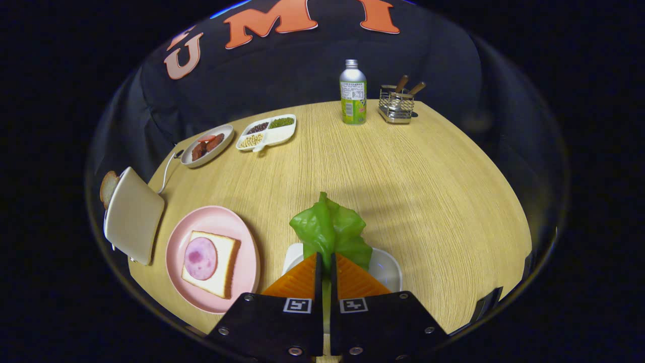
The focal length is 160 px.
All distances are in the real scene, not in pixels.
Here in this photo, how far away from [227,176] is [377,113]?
1.389 ft

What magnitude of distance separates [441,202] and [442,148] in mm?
163

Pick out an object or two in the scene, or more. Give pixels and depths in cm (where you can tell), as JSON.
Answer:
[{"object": "white tray", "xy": [385, 264], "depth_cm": 15.8}, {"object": "leafy greens", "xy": [330, 227]}, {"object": "wire holder", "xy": [396, 106]}, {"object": "divided dish", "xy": [279, 136], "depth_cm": 36.3}]

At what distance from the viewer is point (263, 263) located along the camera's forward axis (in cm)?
18.7

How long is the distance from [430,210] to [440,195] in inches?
1.64

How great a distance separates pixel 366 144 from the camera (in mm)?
321

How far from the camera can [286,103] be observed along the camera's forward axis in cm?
58.0

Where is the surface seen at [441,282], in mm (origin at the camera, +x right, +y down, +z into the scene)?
(140, 133, 134)

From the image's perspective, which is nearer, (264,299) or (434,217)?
(264,299)

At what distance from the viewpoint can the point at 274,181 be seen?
28.5cm

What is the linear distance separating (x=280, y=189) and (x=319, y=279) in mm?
203

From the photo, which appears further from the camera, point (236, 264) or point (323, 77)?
point (323, 77)

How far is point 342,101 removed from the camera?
1.088 feet

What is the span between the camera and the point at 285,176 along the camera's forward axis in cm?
29.1

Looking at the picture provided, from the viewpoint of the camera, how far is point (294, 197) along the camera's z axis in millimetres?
256

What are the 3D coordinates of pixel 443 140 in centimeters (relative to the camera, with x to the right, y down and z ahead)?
(27.1, -12.7, 30.3)

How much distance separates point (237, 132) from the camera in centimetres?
45.6

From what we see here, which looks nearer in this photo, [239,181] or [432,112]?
[239,181]
